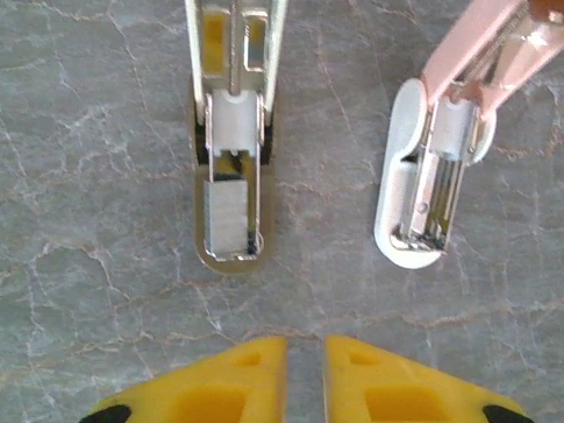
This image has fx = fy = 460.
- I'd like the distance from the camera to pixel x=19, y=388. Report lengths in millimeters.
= 164
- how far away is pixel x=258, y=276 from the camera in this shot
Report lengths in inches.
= 6.6
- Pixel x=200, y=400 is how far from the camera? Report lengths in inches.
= 2.9
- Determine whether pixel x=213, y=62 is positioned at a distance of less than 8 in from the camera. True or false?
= True.
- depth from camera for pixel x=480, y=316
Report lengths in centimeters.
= 18.2
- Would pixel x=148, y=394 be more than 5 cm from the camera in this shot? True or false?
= True.
